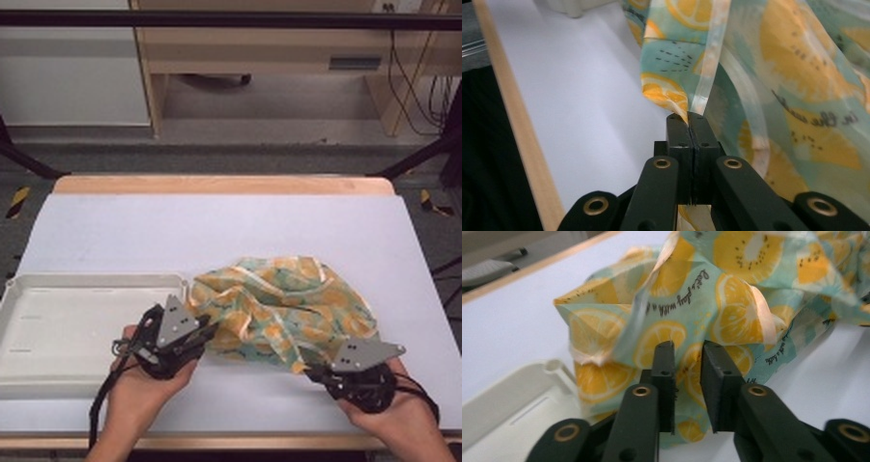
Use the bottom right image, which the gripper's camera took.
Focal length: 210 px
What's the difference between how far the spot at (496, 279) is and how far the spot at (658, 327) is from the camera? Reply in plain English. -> Depth-wise, the spot at (496, 279) exceeds the spot at (658, 327) by 54.1 in.
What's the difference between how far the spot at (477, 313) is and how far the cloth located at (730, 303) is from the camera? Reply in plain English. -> Depth-wise, the spot at (477, 313) exceeds the cloth located at (730, 303) by 7.7 in.
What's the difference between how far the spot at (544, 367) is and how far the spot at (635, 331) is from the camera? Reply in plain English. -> Depth-wise, the spot at (544, 367) exceeds the spot at (635, 331) by 2.9 in.
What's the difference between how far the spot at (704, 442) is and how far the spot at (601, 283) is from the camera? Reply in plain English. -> Depth-wise, the spot at (704, 442) exceeds the spot at (601, 283) by 1.4 in.
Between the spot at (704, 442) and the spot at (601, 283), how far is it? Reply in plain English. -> The actual distance between the spot at (601, 283) and the spot at (704, 442) is close to 5.4 in.
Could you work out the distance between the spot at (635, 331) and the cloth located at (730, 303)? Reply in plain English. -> Straight-line distance, the spot at (635, 331) to the cloth located at (730, 303): 1.9 in.
